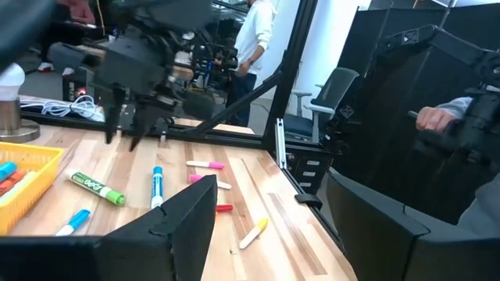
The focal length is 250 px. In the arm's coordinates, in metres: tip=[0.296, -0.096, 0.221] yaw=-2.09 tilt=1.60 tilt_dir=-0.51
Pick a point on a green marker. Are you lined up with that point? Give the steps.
Green marker: pixel (82, 179)
Where the gripper would land, going straight down: below the image
Error right in the image ~ -0.263 m
Error up in the image ~ 0.281 m
Image right, in the arm's axes = (cos(yaw), sin(yaw)) = (cos(-2.09), sin(-2.09)) = (-0.496, -0.868)
Image up, in the arm's axes = (-sin(yaw), cos(yaw)) = (0.868, -0.496)
Move = error right * image right + error up * image up = -0.263 * (-0.496, -0.868) + 0.281 * (0.868, -0.496) = (0.374, 0.089) m
Target = tip + move = (0.296, -0.096) + (0.374, 0.089) = (0.670, -0.007) m
Length of the move = sqrt(0.374**2 + 0.089**2) = 0.384 m
Lined up (within 0.02 m)? 0.384 >= 0.02, so no
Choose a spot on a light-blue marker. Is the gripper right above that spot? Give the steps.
Light-blue marker: pixel (157, 188)
Where the gripper would land, going straight down: below the image
Error right in the image ~ -0.144 m
Error up in the image ~ 0.302 m
Image right, in the arm's axes = (cos(yaw), sin(yaw)) = (cos(-2.09), sin(-2.09)) = (-0.496, -0.868)
Image up, in the arm's axes = (-sin(yaw), cos(yaw)) = (0.868, -0.496)
Move = error right * image right + error up * image up = -0.144 * (-0.496, -0.868) + 0.302 * (0.868, -0.496) = (0.334, -0.025) m
Target = tip + move = (0.296, -0.096) + (0.334, -0.025) = (0.630, -0.121) m
Length of the move = sqrt(0.334**2 + (-0.025)**2) = 0.335 m
Lined up (within 0.02 m)? 0.335 >= 0.02, so no
